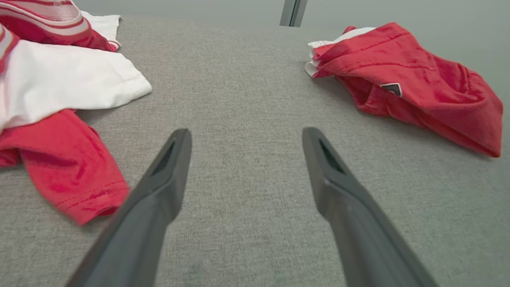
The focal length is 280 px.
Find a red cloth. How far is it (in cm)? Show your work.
Pixel: (410, 85)
Edges: (320, 46), (502, 110)
Size in pixels = sqrt((502 - 320)^2 + (110 - 46)^2) = 193 px
True size: about 18.4 cm
Distance from the camera = focal length * true size / size in pixels = 280 * 18.4 / 193 = 26.7 cm
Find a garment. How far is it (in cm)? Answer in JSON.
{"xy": [2, 61], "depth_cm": 19.0}
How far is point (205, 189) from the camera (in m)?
0.192
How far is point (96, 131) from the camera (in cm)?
21.1
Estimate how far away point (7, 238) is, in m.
0.148
